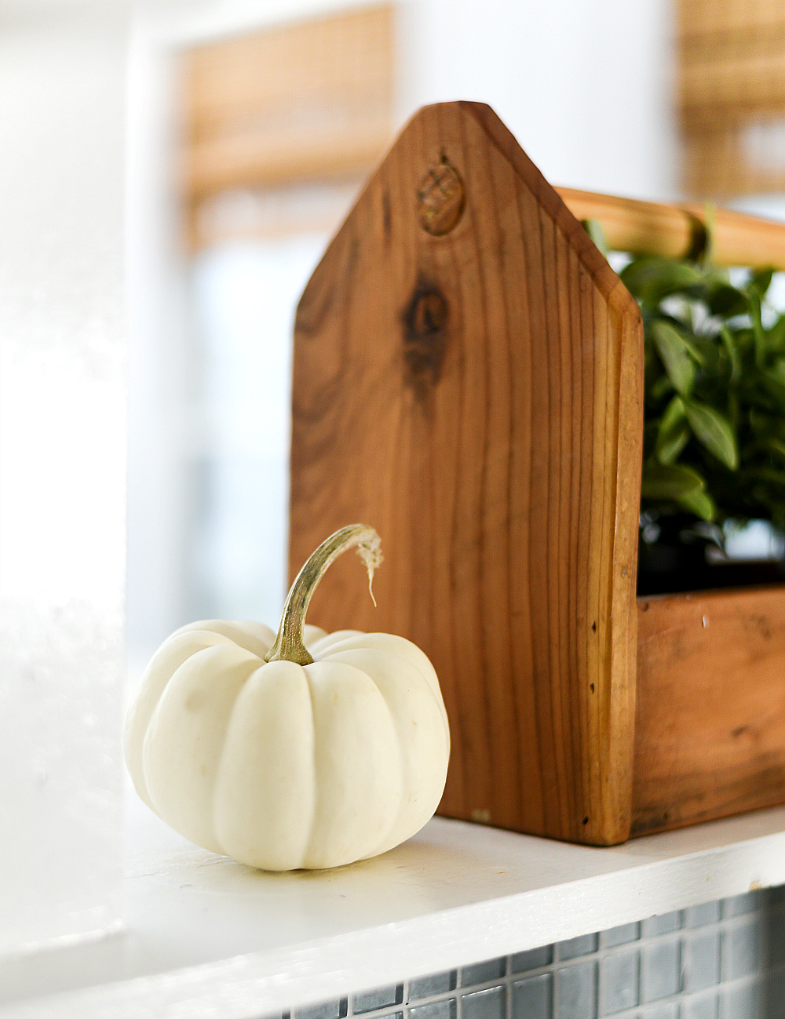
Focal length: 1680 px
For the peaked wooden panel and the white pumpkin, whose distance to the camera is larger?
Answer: the peaked wooden panel
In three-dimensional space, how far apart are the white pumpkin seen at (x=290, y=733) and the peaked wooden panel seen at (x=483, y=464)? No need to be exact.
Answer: approx. 5 inches
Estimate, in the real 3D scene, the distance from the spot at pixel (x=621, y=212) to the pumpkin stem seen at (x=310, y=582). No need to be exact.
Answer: approx. 8 inches
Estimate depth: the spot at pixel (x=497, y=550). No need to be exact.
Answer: approx. 21 inches
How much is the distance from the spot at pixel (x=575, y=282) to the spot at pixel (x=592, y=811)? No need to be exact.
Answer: approx. 6 inches
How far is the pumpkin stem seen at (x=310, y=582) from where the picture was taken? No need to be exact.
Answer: approx. 19 inches
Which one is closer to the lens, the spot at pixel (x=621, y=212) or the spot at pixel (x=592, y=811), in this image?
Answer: the spot at pixel (x=592, y=811)
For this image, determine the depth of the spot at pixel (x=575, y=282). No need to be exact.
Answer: approx. 20 inches
